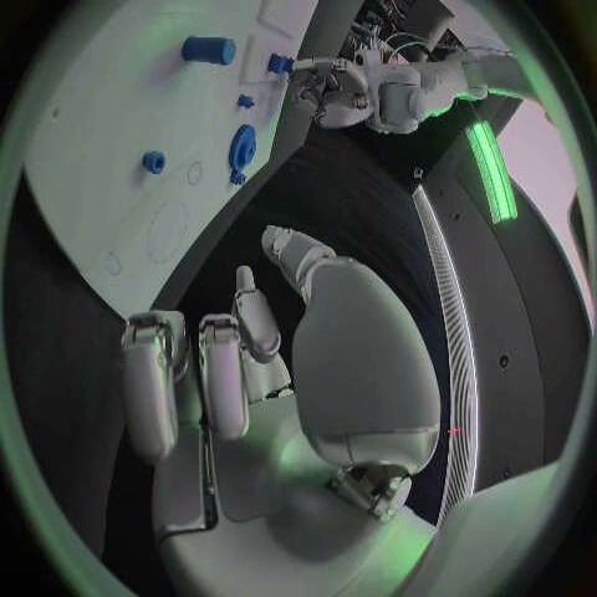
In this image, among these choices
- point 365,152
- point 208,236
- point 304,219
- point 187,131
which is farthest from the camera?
point 365,152

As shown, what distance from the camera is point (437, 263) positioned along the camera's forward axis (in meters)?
1.44

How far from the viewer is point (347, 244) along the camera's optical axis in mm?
1001

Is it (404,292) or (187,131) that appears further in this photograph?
(404,292)

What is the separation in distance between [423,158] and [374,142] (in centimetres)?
90.3

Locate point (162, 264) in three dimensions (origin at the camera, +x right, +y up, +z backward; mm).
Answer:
(-153, 33, -162)

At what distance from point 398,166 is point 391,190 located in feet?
3.31

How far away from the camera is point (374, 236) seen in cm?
117.2

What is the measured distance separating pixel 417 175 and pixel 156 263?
3.62m

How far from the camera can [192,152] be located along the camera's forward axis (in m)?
0.13

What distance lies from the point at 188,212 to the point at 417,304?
55.23 inches

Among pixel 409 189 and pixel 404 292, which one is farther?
pixel 409 189

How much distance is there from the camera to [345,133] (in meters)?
2.29

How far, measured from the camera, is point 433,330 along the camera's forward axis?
3.433 feet

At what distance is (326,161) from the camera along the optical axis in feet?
4.63

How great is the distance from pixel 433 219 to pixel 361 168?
114.8cm

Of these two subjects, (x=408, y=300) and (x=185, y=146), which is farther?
(x=408, y=300)

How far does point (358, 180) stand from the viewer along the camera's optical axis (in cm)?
150.9

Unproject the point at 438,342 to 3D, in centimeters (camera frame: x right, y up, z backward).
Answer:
(114.3, -27.5, -102.0)

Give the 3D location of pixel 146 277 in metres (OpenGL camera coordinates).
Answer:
(-0.158, 0.018, -0.141)

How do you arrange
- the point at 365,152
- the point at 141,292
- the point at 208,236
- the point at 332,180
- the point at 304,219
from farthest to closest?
the point at 365,152 → the point at 332,180 → the point at 304,219 → the point at 208,236 → the point at 141,292

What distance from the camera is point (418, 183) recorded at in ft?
7.55

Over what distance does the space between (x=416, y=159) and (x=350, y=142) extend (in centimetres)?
124.5
